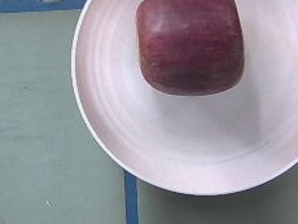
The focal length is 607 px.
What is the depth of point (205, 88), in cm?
39.6
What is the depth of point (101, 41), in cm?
44.7
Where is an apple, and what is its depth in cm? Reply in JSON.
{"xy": [189, 40], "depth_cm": 37.6}
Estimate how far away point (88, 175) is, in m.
0.484
